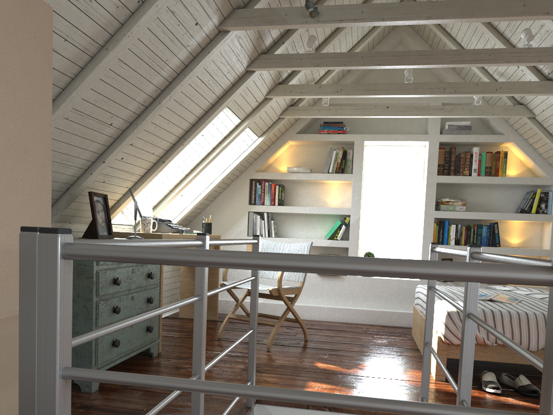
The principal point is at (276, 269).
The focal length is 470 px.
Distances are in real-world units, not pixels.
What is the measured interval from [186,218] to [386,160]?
7.05 feet

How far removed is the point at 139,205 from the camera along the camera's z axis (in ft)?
12.7

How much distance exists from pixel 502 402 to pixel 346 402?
2275 millimetres

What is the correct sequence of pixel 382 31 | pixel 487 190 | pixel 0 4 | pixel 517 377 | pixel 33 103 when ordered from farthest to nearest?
pixel 487 190
pixel 382 31
pixel 517 377
pixel 33 103
pixel 0 4

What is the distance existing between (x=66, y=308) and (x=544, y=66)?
11.9 ft

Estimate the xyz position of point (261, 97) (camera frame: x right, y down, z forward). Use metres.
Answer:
(-0.12, -1.29, 3.58)

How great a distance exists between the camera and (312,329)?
424cm

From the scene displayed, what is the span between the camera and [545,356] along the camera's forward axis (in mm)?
558

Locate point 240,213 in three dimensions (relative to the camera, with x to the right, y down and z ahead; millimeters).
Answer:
(-368, -569, 4867)

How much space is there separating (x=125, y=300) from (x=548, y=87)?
3.12 metres

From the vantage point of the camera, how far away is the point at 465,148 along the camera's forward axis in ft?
15.2

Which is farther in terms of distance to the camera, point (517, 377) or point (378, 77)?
point (378, 77)

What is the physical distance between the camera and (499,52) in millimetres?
2754

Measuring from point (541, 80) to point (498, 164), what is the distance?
1183 millimetres

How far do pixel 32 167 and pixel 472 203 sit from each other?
4152mm

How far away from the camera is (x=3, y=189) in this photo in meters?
1.39

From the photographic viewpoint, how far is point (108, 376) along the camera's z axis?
64cm

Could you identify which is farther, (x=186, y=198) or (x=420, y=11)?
(x=186, y=198)

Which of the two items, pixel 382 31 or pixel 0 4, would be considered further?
pixel 382 31

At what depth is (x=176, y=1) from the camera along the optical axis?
2.06m

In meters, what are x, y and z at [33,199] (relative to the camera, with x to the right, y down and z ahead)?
(-0.78, -0.22, 1.52)

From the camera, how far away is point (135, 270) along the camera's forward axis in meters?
2.74

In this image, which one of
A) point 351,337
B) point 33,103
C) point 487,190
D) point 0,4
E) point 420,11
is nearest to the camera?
point 0,4
